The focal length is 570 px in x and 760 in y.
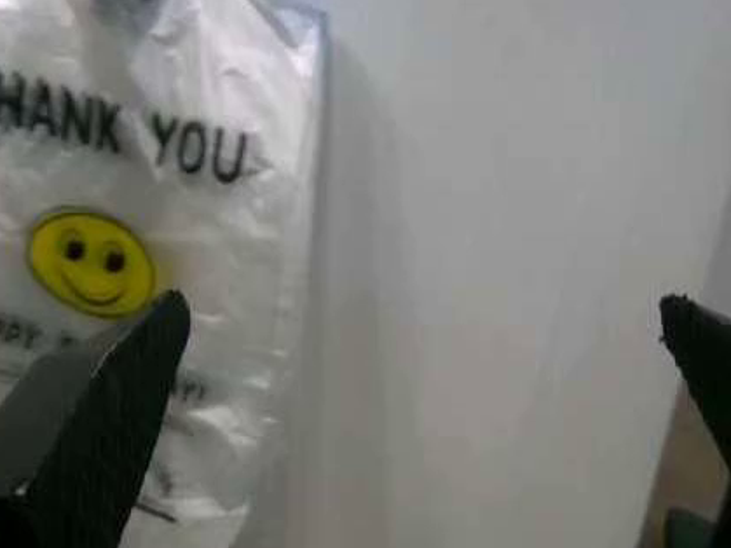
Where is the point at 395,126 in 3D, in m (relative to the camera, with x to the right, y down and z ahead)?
(0.026, -0.092, 0.482)

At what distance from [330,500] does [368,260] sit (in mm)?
177

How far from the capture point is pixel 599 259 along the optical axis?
49.1 cm

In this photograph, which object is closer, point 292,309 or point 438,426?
point 292,309

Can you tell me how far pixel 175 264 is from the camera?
442 millimetres

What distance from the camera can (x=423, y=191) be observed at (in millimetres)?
489

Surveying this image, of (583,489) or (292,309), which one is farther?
(583,489)

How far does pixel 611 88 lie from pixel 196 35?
0.334 meters

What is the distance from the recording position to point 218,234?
428 millimetres

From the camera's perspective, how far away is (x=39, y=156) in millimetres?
458

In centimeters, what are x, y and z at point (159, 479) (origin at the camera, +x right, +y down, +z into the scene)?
(-15.9, 12.0, 43.4)

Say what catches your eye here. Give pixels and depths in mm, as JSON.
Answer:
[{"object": "bag", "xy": [105, 243], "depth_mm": 455}, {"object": "wall", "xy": [506, 229], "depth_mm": 491}]

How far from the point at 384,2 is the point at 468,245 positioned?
6.56 inches

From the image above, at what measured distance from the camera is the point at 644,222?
1.592ft

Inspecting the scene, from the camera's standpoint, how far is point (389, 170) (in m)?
0.487

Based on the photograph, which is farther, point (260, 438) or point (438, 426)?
point (438, 426)

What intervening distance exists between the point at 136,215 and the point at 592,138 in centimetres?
37.6

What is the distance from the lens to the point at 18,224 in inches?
18.20
